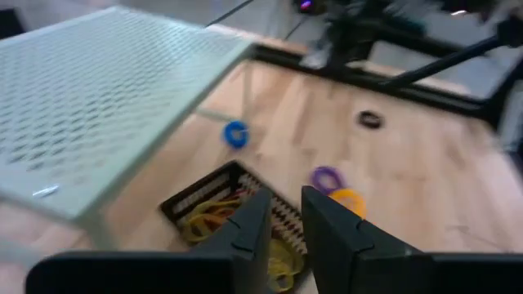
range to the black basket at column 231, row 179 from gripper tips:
0.24 m
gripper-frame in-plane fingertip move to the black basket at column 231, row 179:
left: 0.05 m; down: 0.10 m
